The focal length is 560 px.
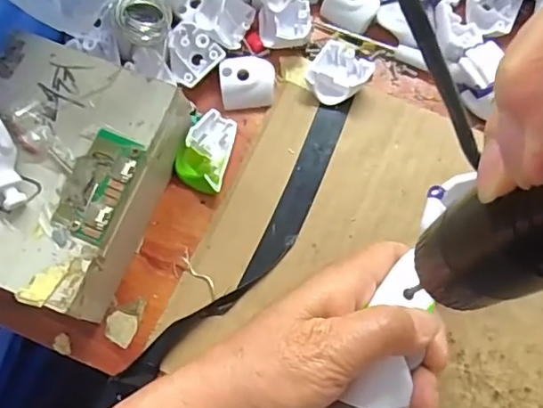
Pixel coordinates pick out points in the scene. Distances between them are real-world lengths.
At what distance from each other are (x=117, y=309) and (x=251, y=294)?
72mm

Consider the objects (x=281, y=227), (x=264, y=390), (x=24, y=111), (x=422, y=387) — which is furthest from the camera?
(x=281, y=227)

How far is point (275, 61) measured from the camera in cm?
33.6

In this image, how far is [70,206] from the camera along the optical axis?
260mm

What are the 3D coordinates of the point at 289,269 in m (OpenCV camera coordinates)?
(0.010, 0.035, 0.297)

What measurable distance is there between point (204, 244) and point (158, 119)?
0.073m

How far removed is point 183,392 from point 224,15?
210 millimetres

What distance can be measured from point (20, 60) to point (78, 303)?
12.7cm

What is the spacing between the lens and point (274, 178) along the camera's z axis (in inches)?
12.21

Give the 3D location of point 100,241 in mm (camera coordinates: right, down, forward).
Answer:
(-79, 17, 258)

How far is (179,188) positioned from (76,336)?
0.316ft

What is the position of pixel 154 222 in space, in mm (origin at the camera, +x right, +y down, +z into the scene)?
(-65, 10, 313)

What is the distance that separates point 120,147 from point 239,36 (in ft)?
0.343

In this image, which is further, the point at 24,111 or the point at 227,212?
the point at 227,212

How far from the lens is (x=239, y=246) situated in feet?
0.987

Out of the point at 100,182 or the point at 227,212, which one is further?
the point at 227,212

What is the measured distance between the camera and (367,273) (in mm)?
258

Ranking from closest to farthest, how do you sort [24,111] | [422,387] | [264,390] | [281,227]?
[264,390]
[422,387]
[24,111]
[281,227]

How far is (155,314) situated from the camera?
0.297 metres

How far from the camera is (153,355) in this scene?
0.943 feet

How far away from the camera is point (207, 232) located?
1.006ft

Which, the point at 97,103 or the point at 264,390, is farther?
the point at 97,103

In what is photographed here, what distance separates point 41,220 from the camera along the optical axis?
0.851 feet
